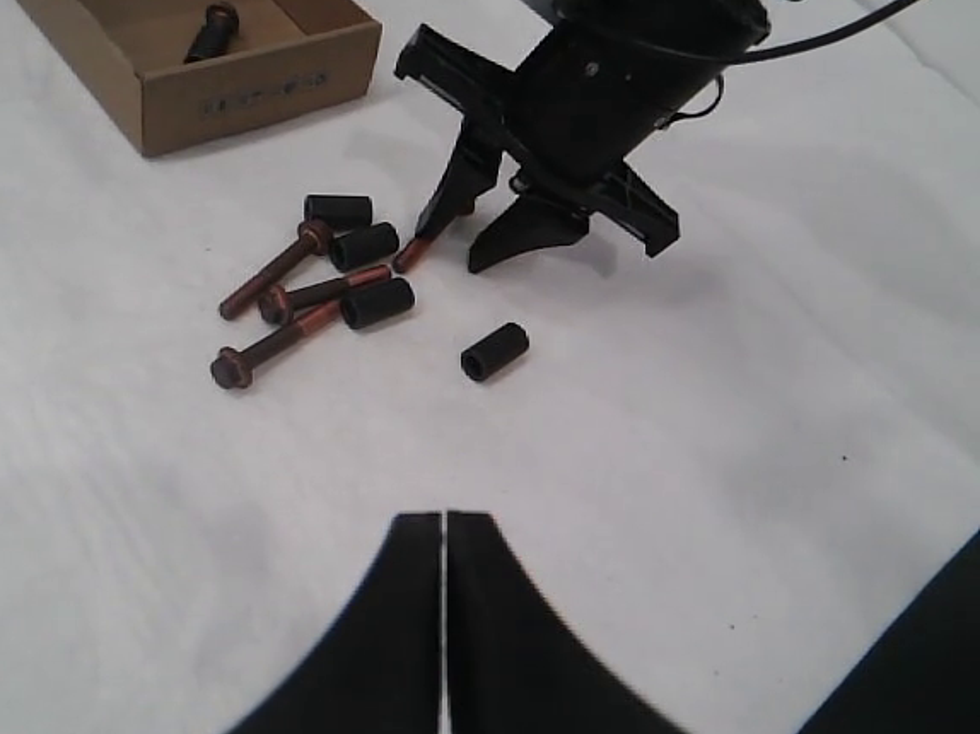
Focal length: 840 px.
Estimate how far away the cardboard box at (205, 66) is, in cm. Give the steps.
Physical span: about 15.7 cm
Edges: (72, 66), (373, 66)
Apparent span = 373 - 72 = 301 px
Depth = focal length * physical span / apparent span = 840 * 15.7 / 301 = 43.8 cm
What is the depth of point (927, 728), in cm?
36.0
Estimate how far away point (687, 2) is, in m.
0.314
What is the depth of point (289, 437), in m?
0.361
